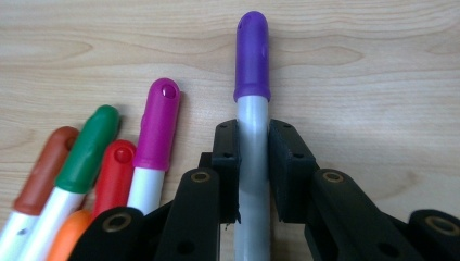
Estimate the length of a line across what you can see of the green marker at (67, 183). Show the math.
Real size ~ 1.6 cm
Edge pixels: (56, 178), (85, 193)
Size in pixels = sqrt((85 - 56)**2 + (193 - 178)**2) = 33 px
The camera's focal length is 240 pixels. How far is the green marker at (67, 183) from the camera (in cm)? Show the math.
Distance from the camera = focal length * real size / size in pixels = 240 * 1.6 / 33 = 11.6 cm
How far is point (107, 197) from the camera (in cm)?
11.1
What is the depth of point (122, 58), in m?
0.148
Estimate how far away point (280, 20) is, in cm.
13.1
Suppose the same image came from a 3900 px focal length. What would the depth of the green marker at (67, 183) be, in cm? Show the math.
Distance from the camera = focal length * real size / size in pixels = 3900 * 1.6 / 33 = 189.1 cm
